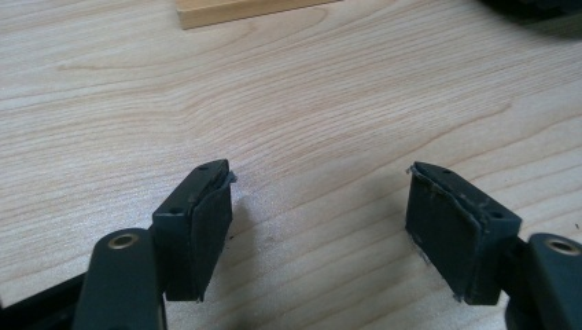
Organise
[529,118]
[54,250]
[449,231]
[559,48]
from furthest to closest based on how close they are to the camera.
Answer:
[559,48] → [529,118] → [54,250] → [449,231]

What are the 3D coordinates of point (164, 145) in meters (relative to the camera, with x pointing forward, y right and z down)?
(0.123, -0.052, -0.008)

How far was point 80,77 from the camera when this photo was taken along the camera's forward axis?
14.1 cm

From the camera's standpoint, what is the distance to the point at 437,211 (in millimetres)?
76

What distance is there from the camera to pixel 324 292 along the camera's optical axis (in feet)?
0.312

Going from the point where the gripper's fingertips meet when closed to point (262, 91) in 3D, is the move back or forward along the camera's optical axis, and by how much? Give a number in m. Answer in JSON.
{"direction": "forward", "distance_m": 0.025}

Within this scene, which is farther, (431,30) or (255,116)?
(431,30)

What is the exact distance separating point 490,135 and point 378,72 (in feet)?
0.185

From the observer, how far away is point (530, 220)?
0.350ft

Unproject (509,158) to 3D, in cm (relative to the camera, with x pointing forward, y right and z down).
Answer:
(12.0, 8.9, -0.2)

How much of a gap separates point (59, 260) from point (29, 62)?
0.351ft

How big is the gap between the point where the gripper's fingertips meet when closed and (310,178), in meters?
0.004

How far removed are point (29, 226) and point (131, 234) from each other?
75mm

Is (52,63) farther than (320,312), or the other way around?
(52,63)

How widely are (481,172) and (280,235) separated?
0.083 metres

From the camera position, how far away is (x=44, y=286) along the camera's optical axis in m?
0.096

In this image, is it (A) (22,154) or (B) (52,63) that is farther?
(B) (52,63)

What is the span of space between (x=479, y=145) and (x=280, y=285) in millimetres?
98

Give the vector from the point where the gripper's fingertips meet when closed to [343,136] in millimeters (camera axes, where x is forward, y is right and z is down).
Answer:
(12, 12, -18)

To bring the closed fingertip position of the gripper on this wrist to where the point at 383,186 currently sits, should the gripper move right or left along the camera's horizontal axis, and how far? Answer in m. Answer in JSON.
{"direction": "right", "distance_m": 0.025}

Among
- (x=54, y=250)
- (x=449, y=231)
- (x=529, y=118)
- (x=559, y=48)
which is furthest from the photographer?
(x=559, y=48)

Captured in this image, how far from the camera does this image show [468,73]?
0.143 metres

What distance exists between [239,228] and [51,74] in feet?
0.402

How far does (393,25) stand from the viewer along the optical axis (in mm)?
161

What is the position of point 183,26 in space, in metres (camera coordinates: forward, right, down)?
(0.157, -0.056, -0.073)

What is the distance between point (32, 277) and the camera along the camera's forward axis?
9.7cm

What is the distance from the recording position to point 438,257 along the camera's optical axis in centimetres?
7.7
